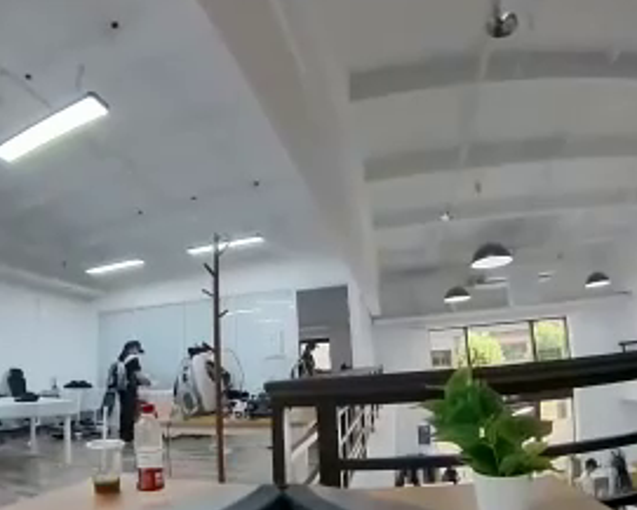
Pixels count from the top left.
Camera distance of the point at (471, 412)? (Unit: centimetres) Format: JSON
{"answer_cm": 53.1}
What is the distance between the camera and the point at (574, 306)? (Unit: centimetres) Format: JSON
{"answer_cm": 522.7}
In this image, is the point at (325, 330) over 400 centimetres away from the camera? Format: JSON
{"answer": true}
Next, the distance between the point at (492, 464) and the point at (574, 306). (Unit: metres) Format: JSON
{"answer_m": 6.187}
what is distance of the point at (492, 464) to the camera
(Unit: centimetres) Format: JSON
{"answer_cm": 47.5}
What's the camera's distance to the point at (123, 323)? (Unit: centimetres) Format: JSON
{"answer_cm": 558.6}
